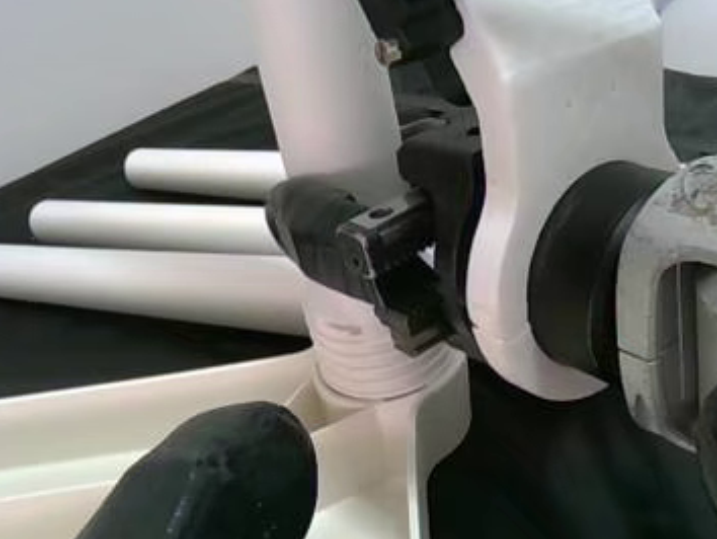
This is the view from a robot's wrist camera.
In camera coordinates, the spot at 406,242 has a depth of 189 mm.
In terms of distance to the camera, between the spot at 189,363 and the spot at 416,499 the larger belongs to the spot at 189,363.
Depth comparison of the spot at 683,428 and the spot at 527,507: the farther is the spot at 527,507.
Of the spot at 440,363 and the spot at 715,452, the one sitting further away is the spot at 440,363.
